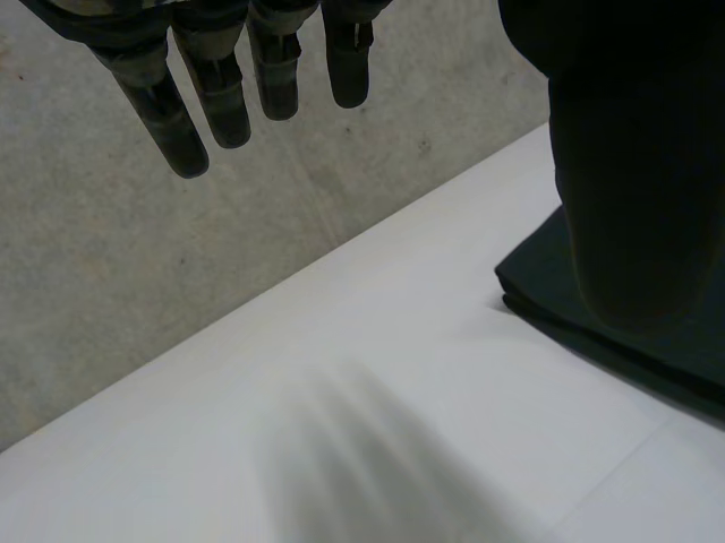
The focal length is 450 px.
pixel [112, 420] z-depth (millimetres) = 503
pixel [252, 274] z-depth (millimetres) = 661
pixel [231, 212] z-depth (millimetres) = 634
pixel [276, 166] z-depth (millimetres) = 648
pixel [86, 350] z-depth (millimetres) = 589
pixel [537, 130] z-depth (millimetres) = 802
